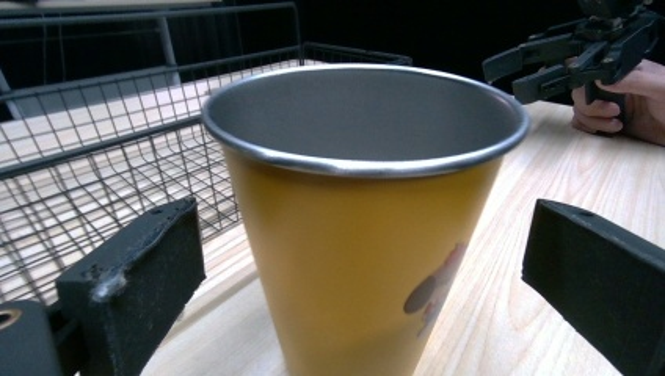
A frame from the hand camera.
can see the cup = true
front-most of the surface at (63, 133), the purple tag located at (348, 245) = not in view
